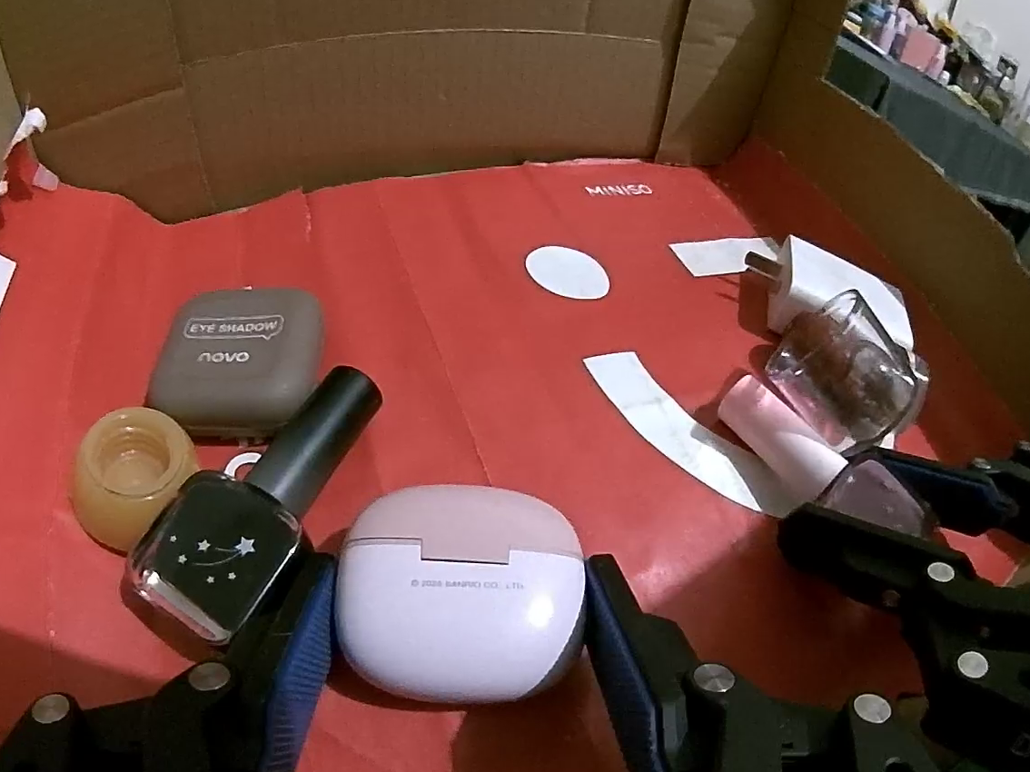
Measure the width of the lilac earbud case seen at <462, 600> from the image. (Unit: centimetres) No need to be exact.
5 cm
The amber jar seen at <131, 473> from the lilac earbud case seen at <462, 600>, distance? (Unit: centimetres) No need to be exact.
8 cm
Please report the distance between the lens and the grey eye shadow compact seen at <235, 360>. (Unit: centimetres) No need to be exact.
14 cm
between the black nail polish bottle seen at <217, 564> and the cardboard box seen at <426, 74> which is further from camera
The cardboard box
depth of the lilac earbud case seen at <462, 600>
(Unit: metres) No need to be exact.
0.10 m
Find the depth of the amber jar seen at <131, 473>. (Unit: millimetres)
117 mm
